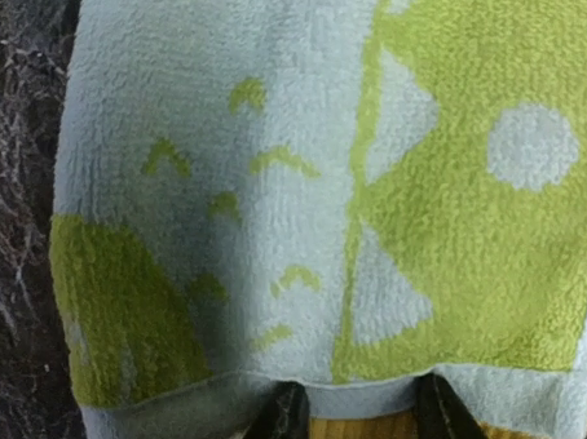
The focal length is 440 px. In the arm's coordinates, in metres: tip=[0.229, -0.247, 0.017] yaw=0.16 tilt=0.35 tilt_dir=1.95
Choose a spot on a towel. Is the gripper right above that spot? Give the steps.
Towel: pixel (361, 142)
Where the gripper would land: (363, 399)
Error right in the picture: about 0.000 m
Error up in the picture: about 0.059 m
Picture right, in the arm's axes = (cos(yaw), sin(yaw)) = (cos(0.16), sin(0.16)) = (0.987, 0.159)
Picture up, in the arm's axes = (-sin(yaw), cos(yaw)) = (-0.159, 0.987)
Move = error right * picture right + error up * picture up = 0.000 * (0.987, 0.159) + 0.059 * (-0.159, 0.987) = (-0.009, 0.058) m
New position = tip + move = (0.229, -0.247) + (-0.009, 0.058) = (0.220, -0.189) m
Length of the move = sqrt((-0.009)^2 + 0.058^2) = 0.059 m
Lined up (within 0.02 m)? 0.059 >= 0.02, so no
